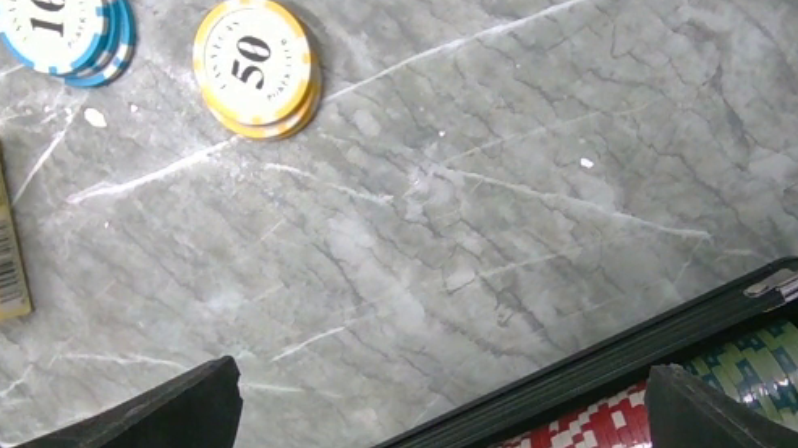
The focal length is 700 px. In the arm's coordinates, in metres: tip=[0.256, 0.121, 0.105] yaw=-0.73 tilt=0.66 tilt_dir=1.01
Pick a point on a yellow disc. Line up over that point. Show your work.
Yellow disc: pixel (250, 49)
Going straight down, the gripper lands at: (487, 284)
Error right in the image ≈ -0.076 m
Error up in the image ≈ 0.077 m
Image right, in the arm's axes = (cos(yaw), sin(yaw)) = (cos(-0.73), sin(-0.73)) = (0.745, -0.667)
Image up, in the arm's axes = (-sin(yaw), cos(yaw)) = (0.667, 0.745)
Move = error right · image right + error up · image up = -0.076 · (0.745, -0.667) + 0.077 · (0.667, 0.745) = (-0.005, 0.108) m
New position = tip + move = (0.256, 0.121) + (-0.005, 0.108) = (0.251, 0.229) m
Length of the move = √((-0.005)² + 0.108²) = 0.108 m
Lined up already (within 0.02 m)? 0.108 ≥ 0.02, so no
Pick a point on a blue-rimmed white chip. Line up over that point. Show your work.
Blue-rimmed white chip: pixel (50, 13)
Going straight down, the gripper lands at: (487, 284)
Error right in the image ≈ -0.144 m
Error up in the image ≈ 0.090 m
Image right, in the arm's axes = (cos(yaw), sin(yaw)) = (cos(-0.73), sin(-0.73)) = (0.745, -0.667)
Image up, in the arm's axes = (-sin(yaw), cos(yaw)) = (0.667, 0.745)
Move = error right · image right + error up · image up = -0.144 · (0.745, -0.667) + 0.090 · (0.667, 0.745) = (-0.047, 0.163) m
New position = tip + move = (0.256, 0.121) + (-0.047, 0.163) = (0.209, 0.284) m
Length of the move = √((-0.047)² + 0.163²) = 0.170 m
Lined up already (within 0.02 m)? 0.170 ≥ 0.02, so no
